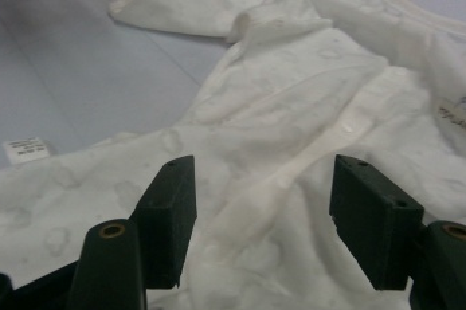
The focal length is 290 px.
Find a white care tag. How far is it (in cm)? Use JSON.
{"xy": [26, 148], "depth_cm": 19.8}
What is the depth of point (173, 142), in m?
0.163
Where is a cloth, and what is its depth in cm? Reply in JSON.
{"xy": [302, 114], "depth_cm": 18.9}
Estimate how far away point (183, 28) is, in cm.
24.9
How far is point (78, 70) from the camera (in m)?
0.234
